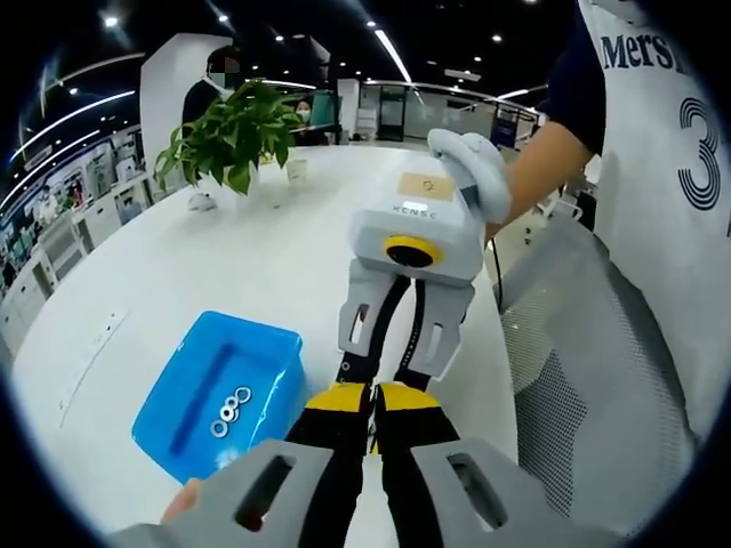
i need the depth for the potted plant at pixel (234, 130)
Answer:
37.1 centimeters
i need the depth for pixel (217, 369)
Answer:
21.4 centimeters
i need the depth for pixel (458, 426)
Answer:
18.4 centimeters
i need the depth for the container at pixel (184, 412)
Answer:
15.8 centimeters
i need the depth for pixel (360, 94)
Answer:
501.5 centimeters
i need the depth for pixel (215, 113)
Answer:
40.7 centimeters
